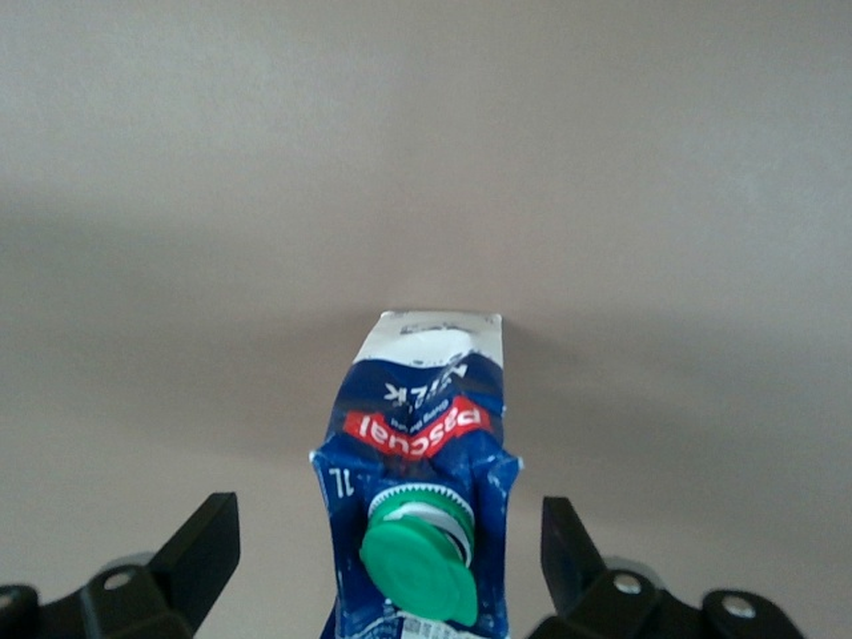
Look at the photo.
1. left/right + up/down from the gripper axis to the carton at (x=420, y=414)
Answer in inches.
right: 0.3 and up: 1.0
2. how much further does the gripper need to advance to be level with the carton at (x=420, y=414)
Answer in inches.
0.7
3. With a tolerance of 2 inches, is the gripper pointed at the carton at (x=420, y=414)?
yes
